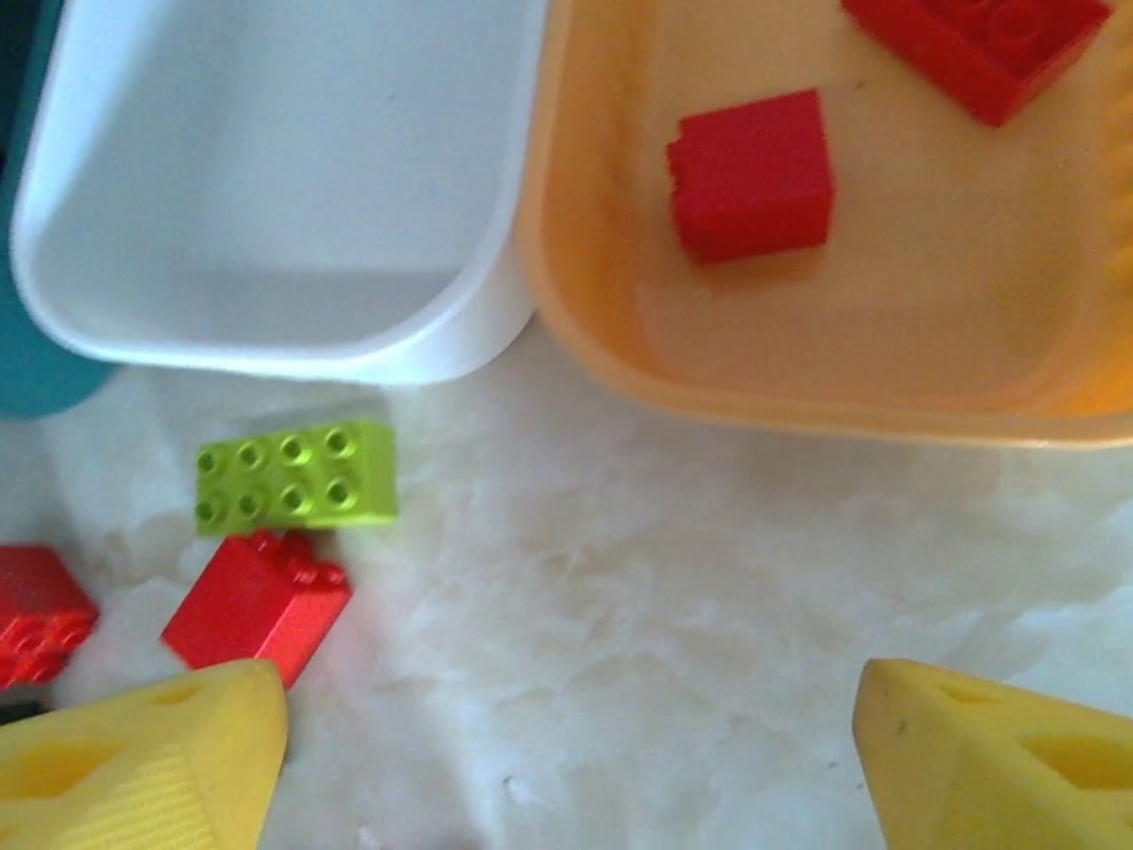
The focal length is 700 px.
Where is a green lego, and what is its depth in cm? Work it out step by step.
Pixel: (324, 477)
Endpoints: (197, 487), (393, 469)
Span in the image = sqrt((393 - 197)^2 + (487 - 469)^2) = 197 px
True span ≈ 6.6 cm
Distance from the camera = focal length * true span / span in the image = 700 * 6.6 / 197 = 23.5 cm
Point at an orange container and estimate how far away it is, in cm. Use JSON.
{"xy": [962, 310], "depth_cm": 19.7}
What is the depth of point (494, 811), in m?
0.205
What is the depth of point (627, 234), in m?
0.222
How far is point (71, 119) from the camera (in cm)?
22.1
